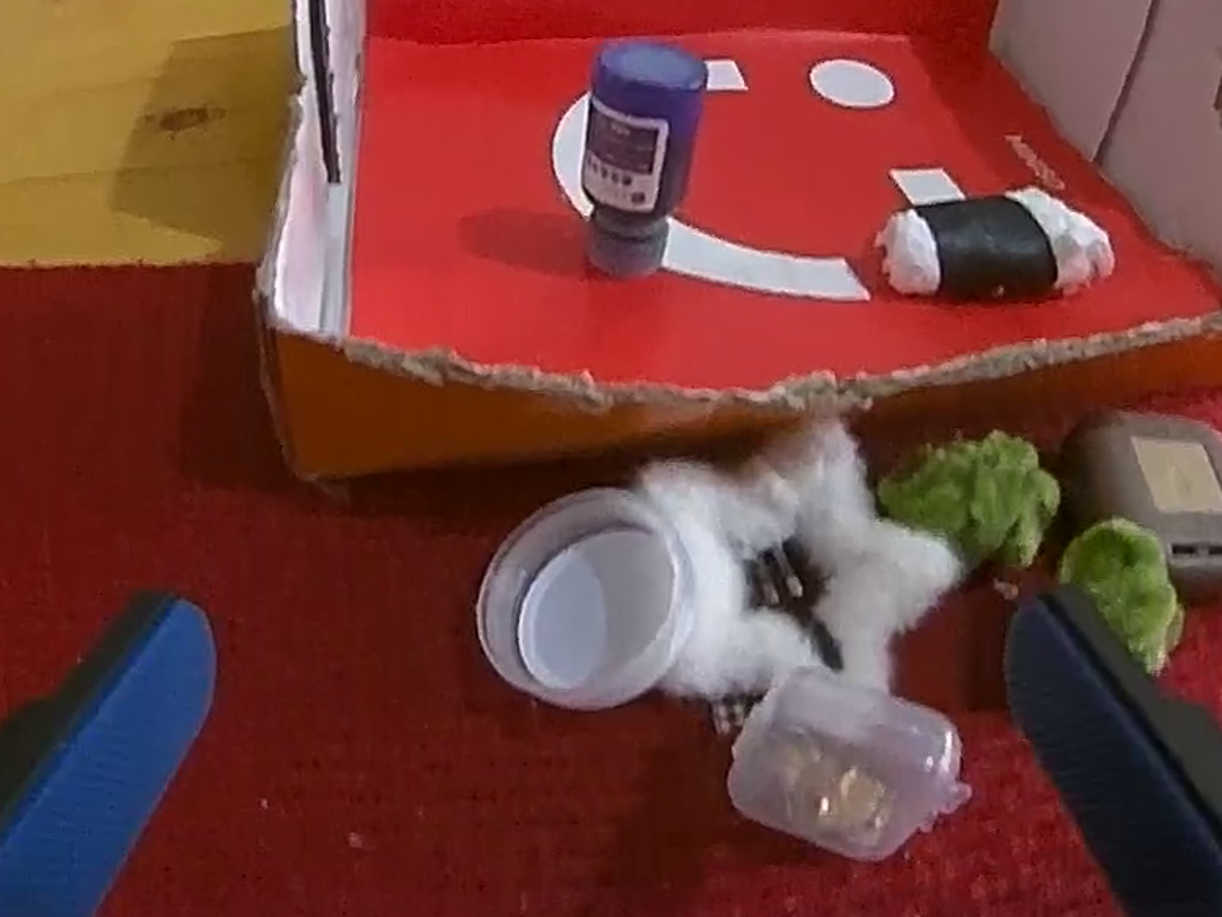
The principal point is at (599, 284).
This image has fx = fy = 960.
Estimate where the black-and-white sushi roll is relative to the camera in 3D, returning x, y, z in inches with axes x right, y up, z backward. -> (4.1, 0.8, -9.7)
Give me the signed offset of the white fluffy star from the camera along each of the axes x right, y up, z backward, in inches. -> (1.7, -1.9, -7.1)
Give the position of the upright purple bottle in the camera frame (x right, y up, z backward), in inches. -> (0.3, 1.5, -8.8)
